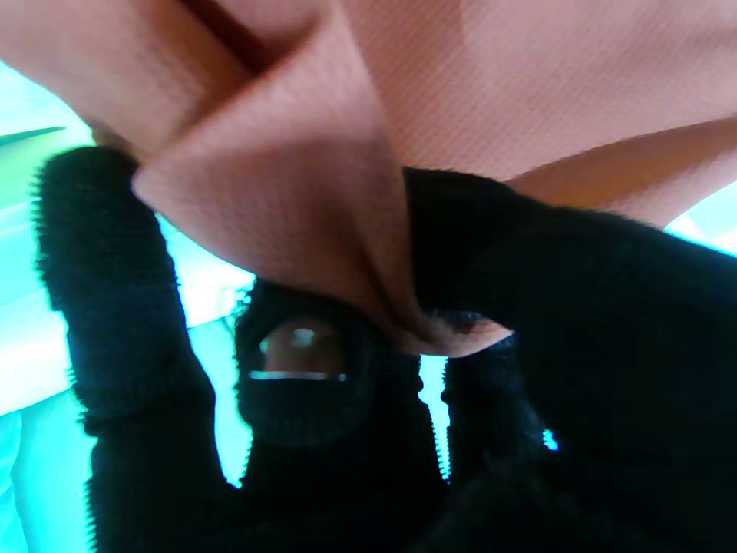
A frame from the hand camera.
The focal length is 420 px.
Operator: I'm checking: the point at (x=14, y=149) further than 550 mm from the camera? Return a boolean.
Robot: false
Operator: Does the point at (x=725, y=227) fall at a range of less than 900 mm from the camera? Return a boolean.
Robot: true
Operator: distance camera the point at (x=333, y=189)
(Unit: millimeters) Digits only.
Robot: 92
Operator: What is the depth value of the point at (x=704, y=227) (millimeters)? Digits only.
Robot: 449
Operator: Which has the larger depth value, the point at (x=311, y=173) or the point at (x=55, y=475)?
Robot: point at (x=55, y=475)
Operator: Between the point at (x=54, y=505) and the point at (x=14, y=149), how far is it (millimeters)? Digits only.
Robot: 258
